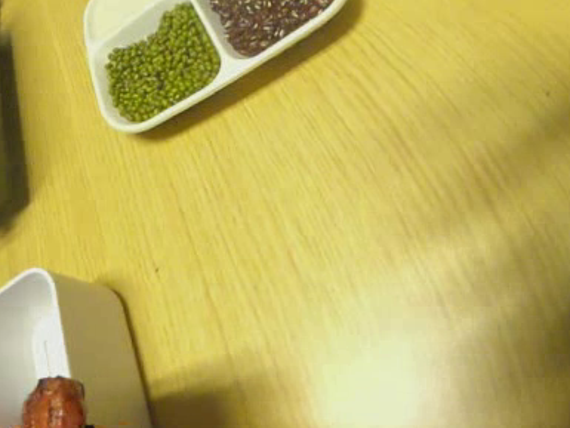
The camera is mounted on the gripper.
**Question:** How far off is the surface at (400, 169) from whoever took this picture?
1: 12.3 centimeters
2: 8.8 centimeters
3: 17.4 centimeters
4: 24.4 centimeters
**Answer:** 3

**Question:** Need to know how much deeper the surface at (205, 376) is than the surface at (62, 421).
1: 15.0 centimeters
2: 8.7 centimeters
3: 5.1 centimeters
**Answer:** 2

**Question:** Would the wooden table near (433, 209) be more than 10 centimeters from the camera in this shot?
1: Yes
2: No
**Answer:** 1

